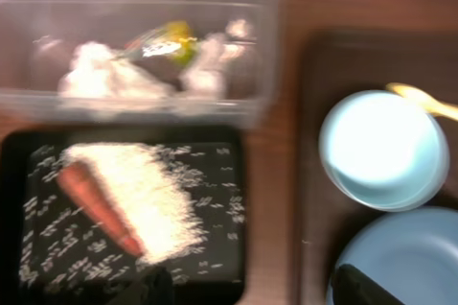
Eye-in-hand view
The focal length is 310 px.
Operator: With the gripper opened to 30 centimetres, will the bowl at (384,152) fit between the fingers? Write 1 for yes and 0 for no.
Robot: 1
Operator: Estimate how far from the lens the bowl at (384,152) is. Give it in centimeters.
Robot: 35.6
